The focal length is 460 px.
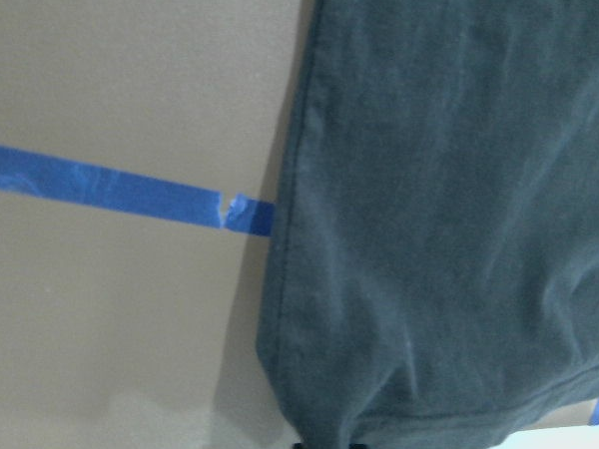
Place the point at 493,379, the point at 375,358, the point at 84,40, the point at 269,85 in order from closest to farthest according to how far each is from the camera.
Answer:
the point at 84,40, the point at 269,85, the point at 375,358, the point at 493,379

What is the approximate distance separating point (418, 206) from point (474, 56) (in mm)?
50

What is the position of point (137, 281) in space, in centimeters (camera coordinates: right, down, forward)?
(-4.3, 1.5, 12.4)

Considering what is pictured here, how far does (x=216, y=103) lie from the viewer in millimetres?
118

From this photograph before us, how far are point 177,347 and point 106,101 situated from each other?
70 millimetres

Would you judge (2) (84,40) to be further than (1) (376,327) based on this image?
No

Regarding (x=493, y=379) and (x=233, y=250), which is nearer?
(x=233, y=250)

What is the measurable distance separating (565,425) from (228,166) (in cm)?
23.1

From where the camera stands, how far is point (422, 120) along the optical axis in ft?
0.472

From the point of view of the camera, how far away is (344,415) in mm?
144

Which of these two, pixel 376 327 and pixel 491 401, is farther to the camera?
pixel 491 401

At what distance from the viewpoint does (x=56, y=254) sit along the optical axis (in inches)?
4.45

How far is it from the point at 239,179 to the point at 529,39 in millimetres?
108

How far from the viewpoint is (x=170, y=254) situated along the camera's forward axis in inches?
4.93

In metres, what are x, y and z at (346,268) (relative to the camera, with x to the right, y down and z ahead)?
(0.015, 0.014, 0.145)

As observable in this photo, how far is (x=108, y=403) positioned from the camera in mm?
131

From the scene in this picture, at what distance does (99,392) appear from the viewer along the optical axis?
129 mm

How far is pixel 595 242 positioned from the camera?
0.197 metres

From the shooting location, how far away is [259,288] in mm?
140

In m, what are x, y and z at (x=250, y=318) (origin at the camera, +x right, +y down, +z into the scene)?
(-0.015, 0.029, 0.142)

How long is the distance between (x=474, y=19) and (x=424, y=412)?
13.7 cm

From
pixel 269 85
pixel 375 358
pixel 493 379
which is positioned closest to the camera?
pixel 269 85
